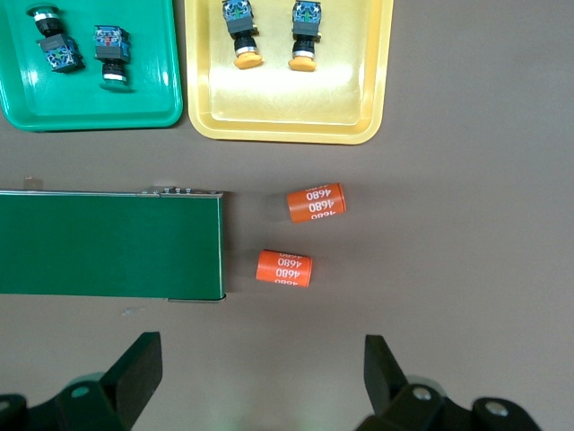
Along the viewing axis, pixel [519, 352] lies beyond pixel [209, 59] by 4.4 inches.
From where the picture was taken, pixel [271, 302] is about 22.7 inches away.
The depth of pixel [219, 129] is 19.1 inches.
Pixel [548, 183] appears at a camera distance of 20.4 inches.
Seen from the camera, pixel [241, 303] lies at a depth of 22.7 inches.
